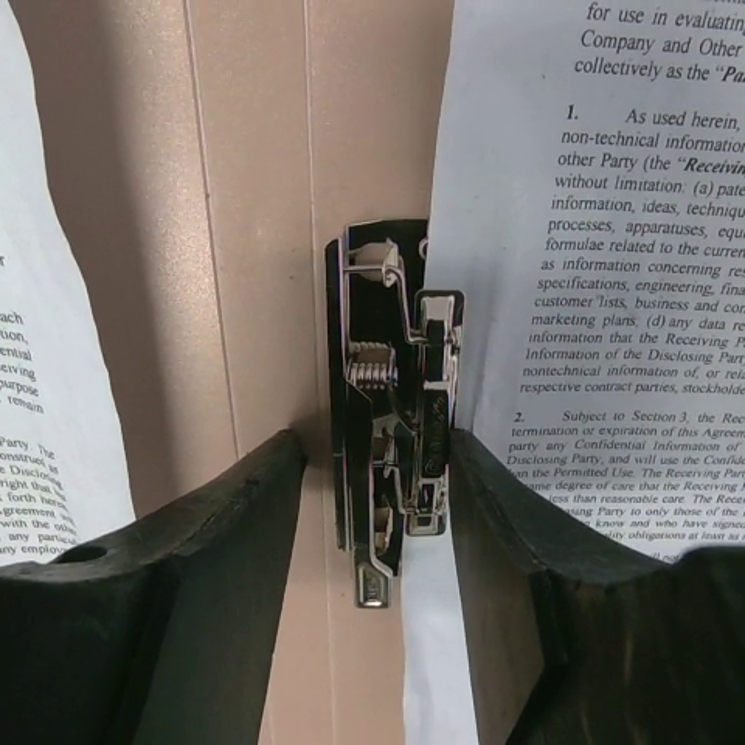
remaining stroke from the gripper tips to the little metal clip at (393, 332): 1.4 centimeters.
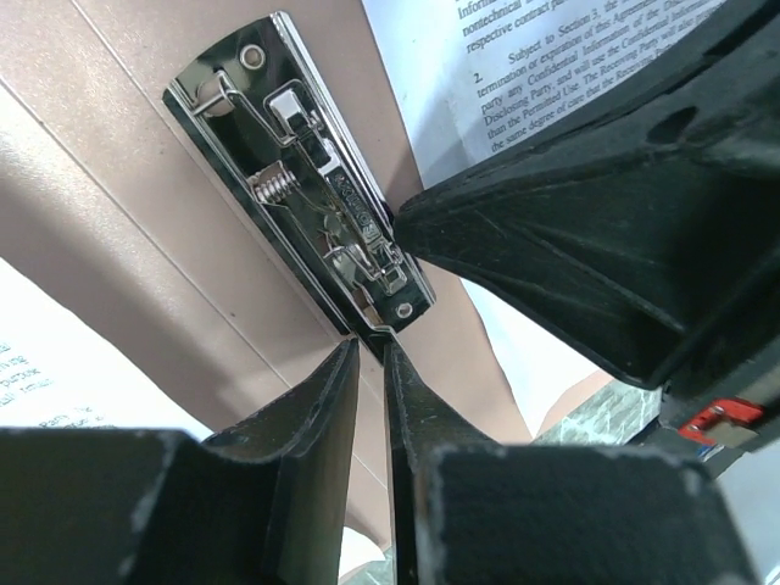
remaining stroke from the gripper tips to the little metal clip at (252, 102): 2.5 centimeters.
